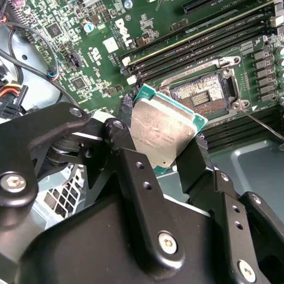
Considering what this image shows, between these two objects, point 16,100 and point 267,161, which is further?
point 267,161

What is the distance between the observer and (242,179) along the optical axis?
0.913ft

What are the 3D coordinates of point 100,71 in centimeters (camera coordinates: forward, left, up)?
(25.9, 4.6, 7.8)

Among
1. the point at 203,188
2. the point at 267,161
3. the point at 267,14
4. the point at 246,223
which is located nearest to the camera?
the point at 246,223

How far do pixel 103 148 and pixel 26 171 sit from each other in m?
0.047

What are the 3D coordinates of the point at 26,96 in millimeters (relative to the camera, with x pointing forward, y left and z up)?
(289, 142, 56)

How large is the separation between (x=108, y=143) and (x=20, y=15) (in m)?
0.201

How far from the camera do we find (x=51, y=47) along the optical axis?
24.3 centimetres

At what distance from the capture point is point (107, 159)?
0.343 feet

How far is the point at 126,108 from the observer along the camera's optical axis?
13.9 cm

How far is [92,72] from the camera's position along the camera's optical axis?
25.9 centimetres

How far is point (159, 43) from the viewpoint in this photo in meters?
0.238

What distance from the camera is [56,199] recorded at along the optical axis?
0.297 metres

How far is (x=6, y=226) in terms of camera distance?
0.061m

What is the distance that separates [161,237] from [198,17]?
0.731 feet

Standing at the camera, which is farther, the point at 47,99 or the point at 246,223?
the point at 47,99

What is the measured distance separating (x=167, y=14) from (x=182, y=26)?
18 mm
